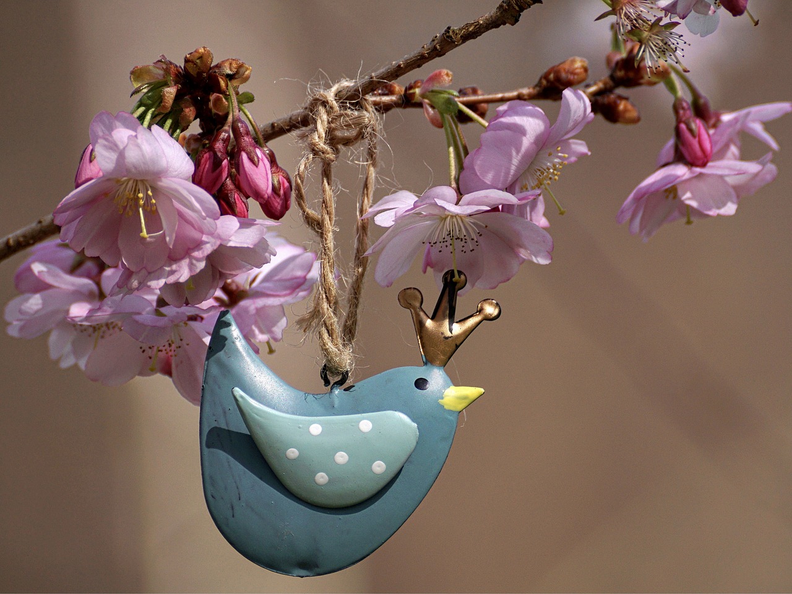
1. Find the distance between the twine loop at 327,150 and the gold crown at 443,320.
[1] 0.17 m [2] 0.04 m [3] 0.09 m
2
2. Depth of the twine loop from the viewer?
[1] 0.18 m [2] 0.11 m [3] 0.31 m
1
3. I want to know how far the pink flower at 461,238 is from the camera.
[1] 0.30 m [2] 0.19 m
2
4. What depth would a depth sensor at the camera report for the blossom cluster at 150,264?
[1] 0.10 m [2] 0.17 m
2
